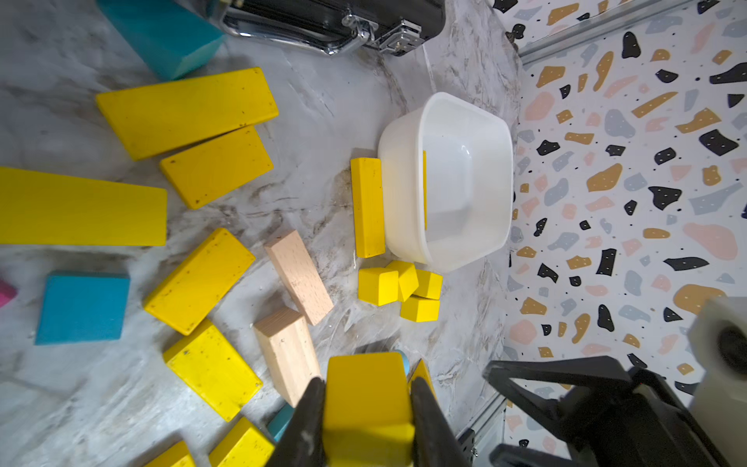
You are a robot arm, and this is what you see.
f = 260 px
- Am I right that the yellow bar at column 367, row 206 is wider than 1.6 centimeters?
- yes
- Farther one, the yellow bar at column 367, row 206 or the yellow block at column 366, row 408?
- the yellow bar
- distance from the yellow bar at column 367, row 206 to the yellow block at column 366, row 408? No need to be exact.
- 19 centimeters
